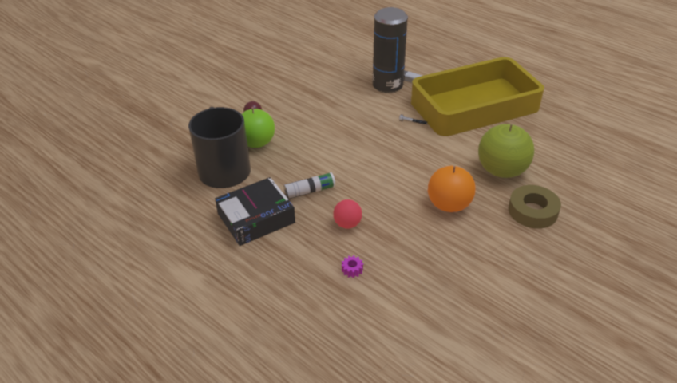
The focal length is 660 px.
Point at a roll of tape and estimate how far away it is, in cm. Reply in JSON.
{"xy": [531, 214], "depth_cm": 85.7}
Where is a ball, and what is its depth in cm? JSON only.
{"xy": [347, 214], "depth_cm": 84.2}
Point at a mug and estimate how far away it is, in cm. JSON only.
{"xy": [222, 153], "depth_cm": 89.0}
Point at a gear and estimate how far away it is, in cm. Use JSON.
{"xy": [352, 263], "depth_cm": 81.6}
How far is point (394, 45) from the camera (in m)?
1.039
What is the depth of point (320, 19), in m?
1.302
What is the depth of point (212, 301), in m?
0.781
